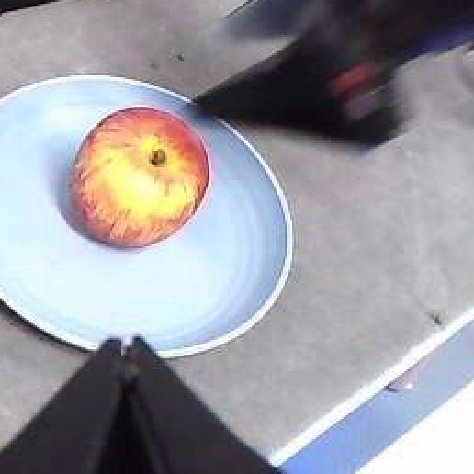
Can you tell me if the apple is too wide for a gripper that opens to 14 cm? True or false?
False
Looking through the camera, how would the apple located at (140,166) have to move, left/right, up/down and forward/back, to end up at the plate located at (190,291)? Use centimeters.
2.8 cm to the right, 6.9 cm down and 1.8 cm forward
